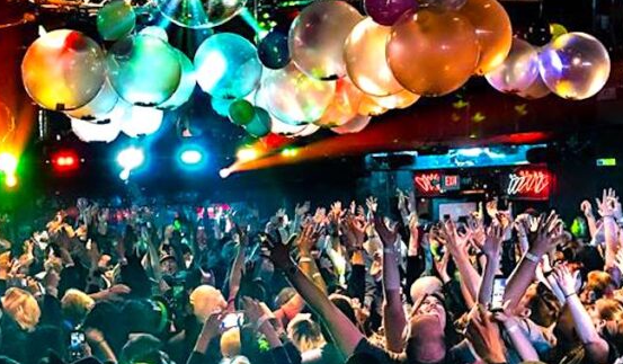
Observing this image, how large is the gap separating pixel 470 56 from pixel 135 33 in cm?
189

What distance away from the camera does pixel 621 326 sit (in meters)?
4.44

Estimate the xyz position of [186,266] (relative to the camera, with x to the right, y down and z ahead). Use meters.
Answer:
(-1.34, 0.90, 9.43)

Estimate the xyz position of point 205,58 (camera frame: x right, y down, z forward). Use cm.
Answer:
(-60, -70, 496)

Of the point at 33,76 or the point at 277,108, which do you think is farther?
the point at 277,108

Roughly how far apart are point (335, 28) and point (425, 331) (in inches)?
64.3

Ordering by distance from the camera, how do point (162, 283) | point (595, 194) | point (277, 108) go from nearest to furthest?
point (277, 108) → point (162, 283) → point (595, 194)

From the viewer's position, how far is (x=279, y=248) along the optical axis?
3.85 meters

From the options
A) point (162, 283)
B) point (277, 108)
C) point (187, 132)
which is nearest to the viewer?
point (277, 108)

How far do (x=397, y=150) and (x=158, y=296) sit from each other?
11737 mm

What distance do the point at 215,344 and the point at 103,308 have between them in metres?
0.82

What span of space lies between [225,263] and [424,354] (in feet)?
18.9

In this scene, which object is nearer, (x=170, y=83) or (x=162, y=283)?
(x=170, y=83)

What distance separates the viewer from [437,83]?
12.0ft

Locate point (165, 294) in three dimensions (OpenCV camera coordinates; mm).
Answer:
(-1067, 820, 6418)

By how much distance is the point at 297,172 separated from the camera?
21746 mm

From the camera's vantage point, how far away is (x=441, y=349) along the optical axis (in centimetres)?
315

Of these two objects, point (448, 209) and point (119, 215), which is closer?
point (448, 209)

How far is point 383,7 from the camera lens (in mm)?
3781

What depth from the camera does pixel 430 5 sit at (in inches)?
144

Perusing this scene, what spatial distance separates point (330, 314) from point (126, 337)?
4.44ft

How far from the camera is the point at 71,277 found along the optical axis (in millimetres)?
6384

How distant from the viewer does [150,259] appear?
809 cm
